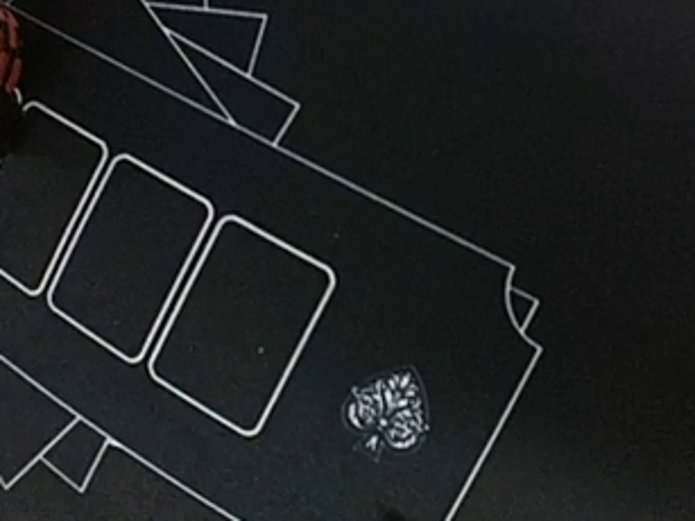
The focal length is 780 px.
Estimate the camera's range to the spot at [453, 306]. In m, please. 0.179 metres
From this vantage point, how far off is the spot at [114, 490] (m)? 0.194 metres
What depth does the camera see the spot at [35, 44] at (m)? 0.210 metres
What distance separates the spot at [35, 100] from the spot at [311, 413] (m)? 0.116 metres
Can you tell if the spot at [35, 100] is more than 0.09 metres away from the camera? yes
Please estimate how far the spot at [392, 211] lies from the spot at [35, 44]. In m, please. 0.117 metres
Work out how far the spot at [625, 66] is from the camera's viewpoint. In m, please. 0.175 metres
